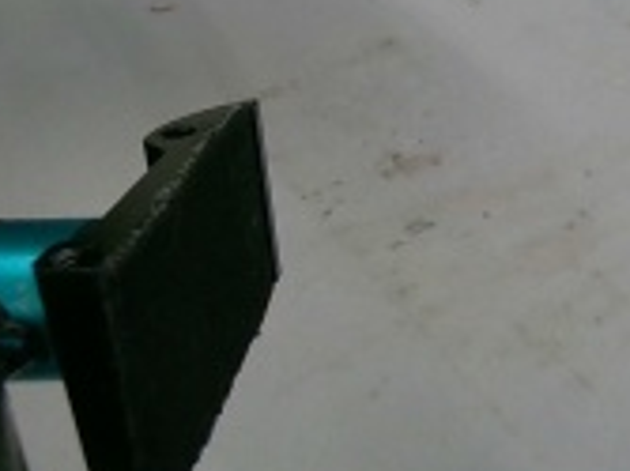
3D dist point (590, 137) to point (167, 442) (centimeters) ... 21.8
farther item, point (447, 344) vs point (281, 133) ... point (281, 133)
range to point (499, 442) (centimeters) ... 19.7
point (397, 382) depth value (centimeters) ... 21.6
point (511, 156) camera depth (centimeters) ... 26.9
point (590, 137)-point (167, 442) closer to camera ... point (167, 442)
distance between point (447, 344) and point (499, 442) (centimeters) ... 3.3
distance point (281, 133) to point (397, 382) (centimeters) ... 11.8
